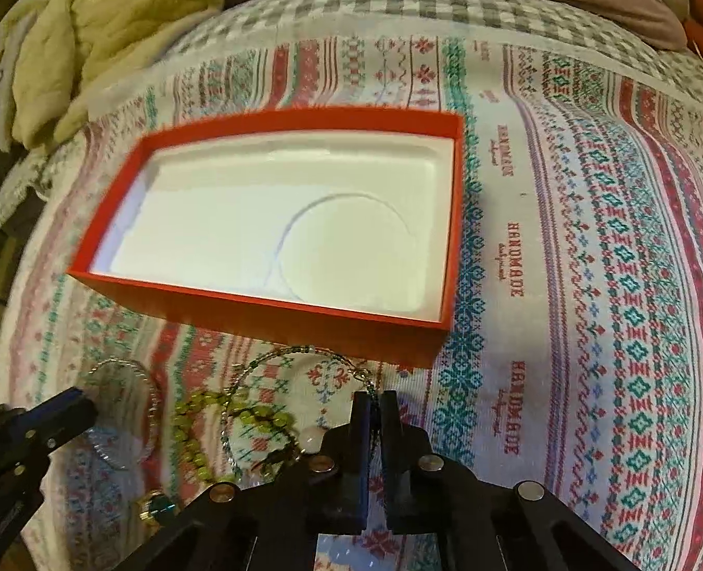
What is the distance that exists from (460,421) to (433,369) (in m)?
0.02

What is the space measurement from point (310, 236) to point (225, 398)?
78 millimetres

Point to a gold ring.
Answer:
[153, 507]

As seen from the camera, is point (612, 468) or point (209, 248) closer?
point (612, 468)

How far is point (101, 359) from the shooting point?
13.9 centimetres

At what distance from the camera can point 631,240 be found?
0.12 meters

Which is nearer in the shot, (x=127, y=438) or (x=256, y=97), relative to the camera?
(x=127, y=438)

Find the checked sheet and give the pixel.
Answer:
(374,15)

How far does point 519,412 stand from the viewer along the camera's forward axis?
103 mm

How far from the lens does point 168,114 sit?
237 mm

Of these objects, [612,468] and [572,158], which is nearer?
[612,468]

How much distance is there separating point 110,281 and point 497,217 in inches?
7.09

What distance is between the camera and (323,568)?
0.289 ft

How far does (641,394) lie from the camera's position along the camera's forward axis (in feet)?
0.29

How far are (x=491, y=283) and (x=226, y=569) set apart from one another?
13.4 centimetres

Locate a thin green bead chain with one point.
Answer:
(304, 349)

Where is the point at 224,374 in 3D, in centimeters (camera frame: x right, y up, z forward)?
(-5.6, -3.7, 12.8)

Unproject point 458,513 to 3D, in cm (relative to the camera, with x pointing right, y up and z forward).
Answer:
(2.2, -4.8, 5.3)

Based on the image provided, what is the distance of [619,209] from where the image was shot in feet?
0.41

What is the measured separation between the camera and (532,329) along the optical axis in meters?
0.12
